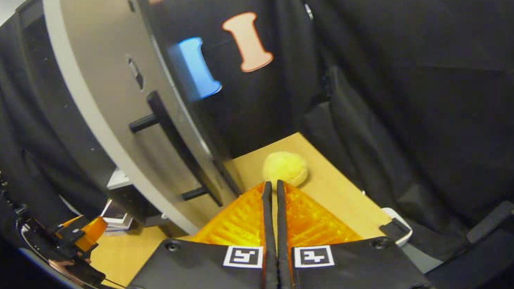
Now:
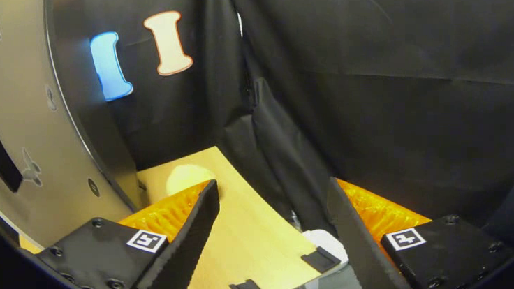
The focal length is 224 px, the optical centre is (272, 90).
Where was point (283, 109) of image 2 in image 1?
[359, 96]
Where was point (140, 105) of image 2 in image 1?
[227, 99]
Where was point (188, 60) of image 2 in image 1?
[269, 56]
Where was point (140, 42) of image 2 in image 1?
[222, 43]
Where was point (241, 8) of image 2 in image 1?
[311, 5]
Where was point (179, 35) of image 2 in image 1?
[258, 34]
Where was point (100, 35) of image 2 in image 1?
[185, 41]
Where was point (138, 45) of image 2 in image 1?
[220, 47]
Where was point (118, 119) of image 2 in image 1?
[211, 113]
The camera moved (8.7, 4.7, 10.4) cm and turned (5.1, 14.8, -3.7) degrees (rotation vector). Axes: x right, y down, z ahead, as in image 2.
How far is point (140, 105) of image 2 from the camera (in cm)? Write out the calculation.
Match in image 1: (227, 99)
Lens distortion: too large to triangulate
Depth ~ 80.3 cm
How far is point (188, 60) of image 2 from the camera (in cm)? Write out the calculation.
Match in image 1: (269, 56)
Lens distortion: too large to triangulate
Depth ~ 92.2 cm
